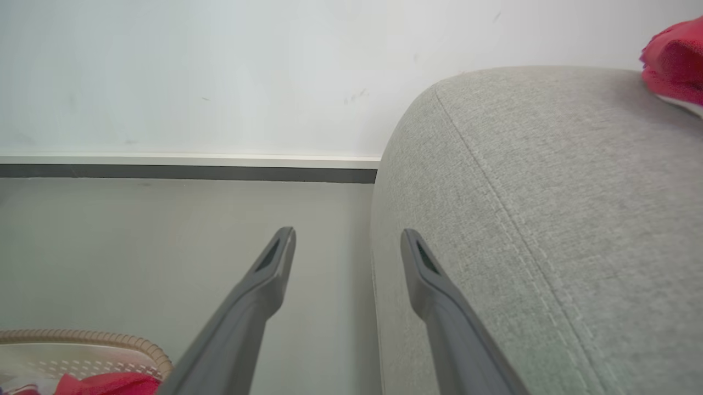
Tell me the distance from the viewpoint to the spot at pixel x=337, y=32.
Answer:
43.7 cm, roughly.
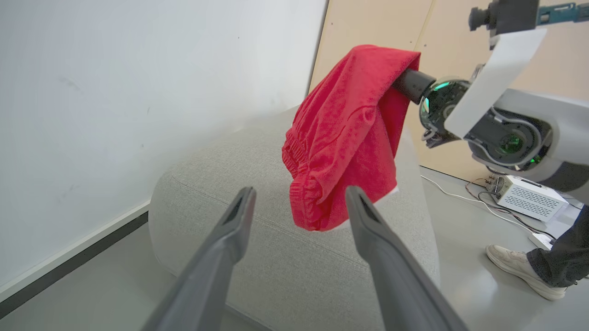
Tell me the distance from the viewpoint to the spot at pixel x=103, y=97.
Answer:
47.4 cm, roughly.
